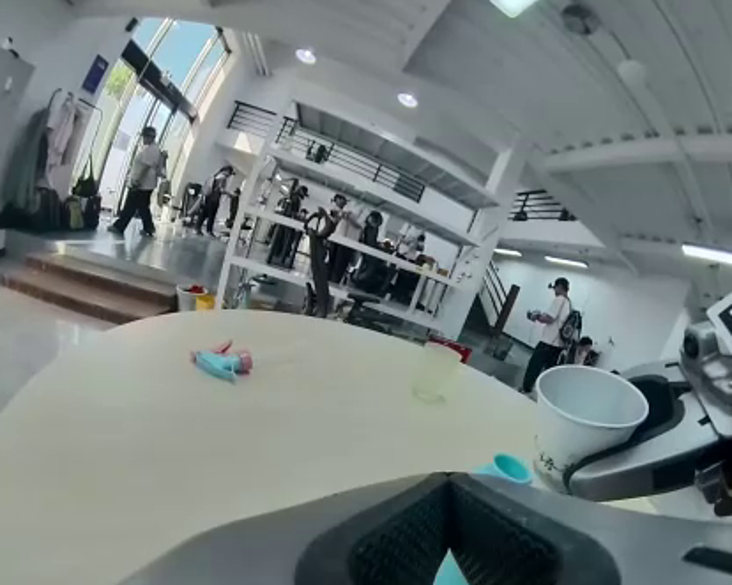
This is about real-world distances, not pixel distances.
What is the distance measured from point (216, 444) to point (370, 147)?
247.4 centimetres

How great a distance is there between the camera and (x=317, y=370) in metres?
0.473

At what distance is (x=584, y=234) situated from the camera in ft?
12.337

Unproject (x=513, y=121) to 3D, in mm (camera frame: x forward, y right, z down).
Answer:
(2393, 1419, -1911)

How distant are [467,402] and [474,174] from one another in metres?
8.553

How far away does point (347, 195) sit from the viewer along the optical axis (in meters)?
2.543

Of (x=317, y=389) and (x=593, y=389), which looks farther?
(x=317, y=389)

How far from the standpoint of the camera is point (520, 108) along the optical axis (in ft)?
7.071

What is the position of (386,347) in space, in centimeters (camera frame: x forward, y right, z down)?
(73.7, 5.4, 15.2)

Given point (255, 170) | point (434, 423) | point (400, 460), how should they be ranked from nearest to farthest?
point (400, 460) < point (434, 423) < point (255, 170)

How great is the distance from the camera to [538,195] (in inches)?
215.28

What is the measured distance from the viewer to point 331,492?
0.216 meters

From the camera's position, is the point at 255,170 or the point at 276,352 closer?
the point at 276,352

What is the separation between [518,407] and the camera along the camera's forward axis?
548 millimetres

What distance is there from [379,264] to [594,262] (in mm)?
4562

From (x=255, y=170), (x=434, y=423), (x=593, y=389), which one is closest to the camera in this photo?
(x=593, y=389)

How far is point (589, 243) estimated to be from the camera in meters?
3.628

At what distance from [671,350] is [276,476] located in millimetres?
5602

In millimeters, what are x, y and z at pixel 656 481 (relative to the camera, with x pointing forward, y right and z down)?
(63, 150, 97)

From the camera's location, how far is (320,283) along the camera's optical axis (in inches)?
61.53

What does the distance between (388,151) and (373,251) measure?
880 mm

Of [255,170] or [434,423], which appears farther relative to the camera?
[255,170]

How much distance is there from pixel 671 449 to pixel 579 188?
3.955 metres
